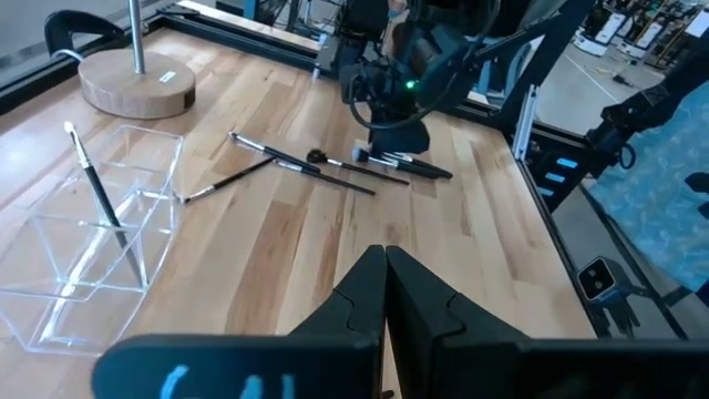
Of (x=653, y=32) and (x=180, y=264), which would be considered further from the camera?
(x=653, y=32)

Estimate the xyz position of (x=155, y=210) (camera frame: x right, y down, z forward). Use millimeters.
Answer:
(-215, 7, 380)

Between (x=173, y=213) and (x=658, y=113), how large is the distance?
0.902m

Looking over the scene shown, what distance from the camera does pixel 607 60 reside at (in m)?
5.112

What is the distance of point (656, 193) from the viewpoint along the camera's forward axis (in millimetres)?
2111

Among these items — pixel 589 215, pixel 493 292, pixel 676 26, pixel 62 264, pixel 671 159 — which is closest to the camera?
pixel 62 264

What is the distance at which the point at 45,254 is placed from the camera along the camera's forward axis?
0.312 meters

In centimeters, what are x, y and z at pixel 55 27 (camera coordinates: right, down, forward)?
(-46.0, -26.9, 54.3)

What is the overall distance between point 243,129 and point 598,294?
52.6cm

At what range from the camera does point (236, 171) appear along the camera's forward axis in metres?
0.457

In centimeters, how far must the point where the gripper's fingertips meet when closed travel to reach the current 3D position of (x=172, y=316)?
26.9

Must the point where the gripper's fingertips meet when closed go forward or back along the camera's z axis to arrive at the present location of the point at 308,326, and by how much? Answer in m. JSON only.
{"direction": "back", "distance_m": 0.050}

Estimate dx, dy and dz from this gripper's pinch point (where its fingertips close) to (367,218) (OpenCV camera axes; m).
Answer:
(0.003, 0.001, 0.350)

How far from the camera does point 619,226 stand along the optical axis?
7.548 ft

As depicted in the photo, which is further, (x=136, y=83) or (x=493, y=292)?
(x=136, y=83)

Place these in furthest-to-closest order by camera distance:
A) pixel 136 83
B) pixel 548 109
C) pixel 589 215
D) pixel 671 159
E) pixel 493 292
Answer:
pixel 548 109 > pixel 589 215 > pixel 671 159 > pixel 136 83 > pixel 493 292

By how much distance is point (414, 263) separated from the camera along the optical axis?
9.3cm

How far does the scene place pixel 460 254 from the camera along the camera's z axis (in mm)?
460

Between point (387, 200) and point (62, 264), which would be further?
point (387, 200)

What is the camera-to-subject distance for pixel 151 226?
1.189 ft

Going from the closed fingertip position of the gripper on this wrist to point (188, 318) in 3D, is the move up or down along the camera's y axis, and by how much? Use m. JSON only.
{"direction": "down", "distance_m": 0.080}

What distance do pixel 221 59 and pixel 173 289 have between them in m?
0.502

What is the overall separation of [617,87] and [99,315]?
5.521 metres

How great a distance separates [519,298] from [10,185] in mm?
561

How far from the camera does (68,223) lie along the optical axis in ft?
1.117

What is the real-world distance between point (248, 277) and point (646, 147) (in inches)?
107.23

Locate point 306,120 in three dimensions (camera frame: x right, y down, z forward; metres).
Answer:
(-0.084, -0.137, 0.594)
